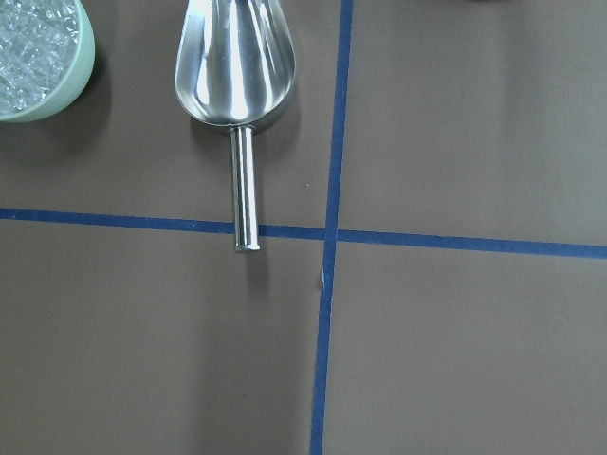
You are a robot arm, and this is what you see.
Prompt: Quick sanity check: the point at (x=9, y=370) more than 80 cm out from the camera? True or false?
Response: False

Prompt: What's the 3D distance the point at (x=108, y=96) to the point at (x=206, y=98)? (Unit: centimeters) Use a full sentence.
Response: A straight line from the point at (x=108, y=96) to the point at (x=206, y=98) would be 10.4 cm long.

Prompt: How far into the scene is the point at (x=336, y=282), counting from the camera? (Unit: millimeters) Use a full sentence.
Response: The camera sees the point at (x=336, y=282) at a depth of 364 mm.

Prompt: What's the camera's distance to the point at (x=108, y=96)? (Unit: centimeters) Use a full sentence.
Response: In camera coordinates, the point at (x=108, y=96) has a depth of 39.4 cm.

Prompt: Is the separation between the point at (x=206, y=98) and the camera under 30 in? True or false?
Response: True

